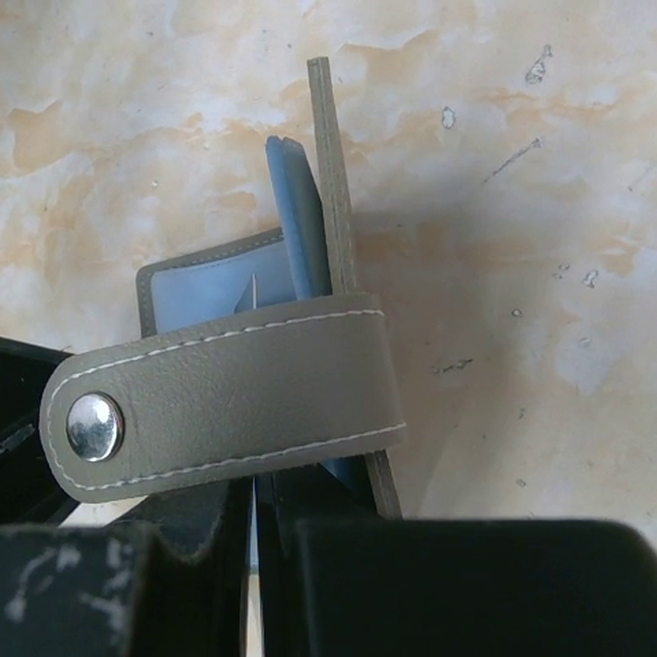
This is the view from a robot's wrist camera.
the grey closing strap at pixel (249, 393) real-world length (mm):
53
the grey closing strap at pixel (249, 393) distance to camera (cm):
8.5
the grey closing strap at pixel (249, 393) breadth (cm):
2.2
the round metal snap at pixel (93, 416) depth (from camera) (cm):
8.6
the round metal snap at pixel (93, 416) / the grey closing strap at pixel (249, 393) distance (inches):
0.9
